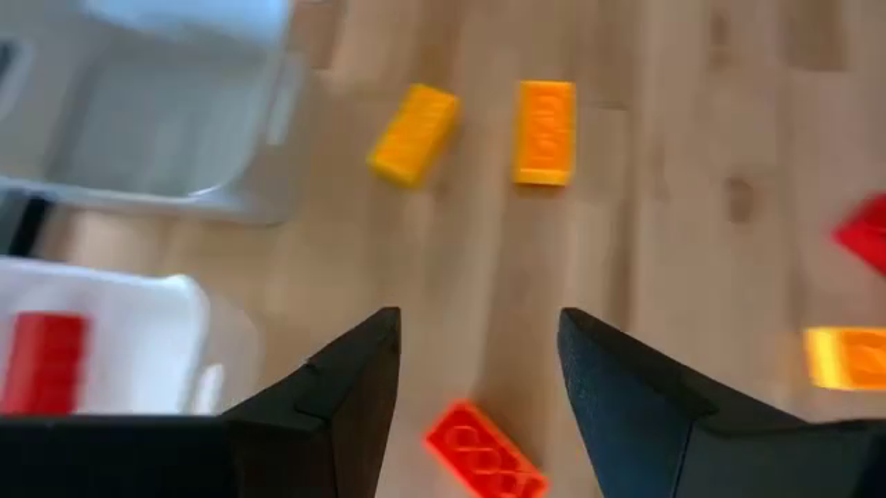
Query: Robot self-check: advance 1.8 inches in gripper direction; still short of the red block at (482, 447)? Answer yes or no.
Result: Yes
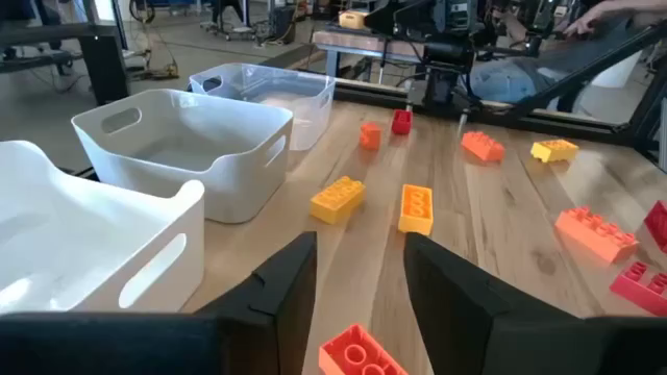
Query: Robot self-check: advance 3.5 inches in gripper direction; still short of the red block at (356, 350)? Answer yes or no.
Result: No
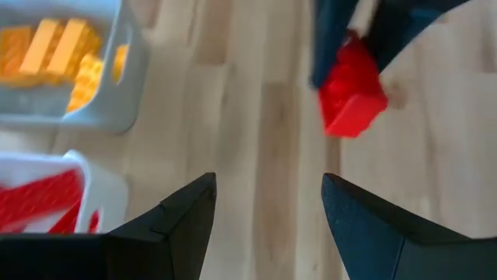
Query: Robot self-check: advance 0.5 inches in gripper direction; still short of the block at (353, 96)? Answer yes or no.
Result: Yes
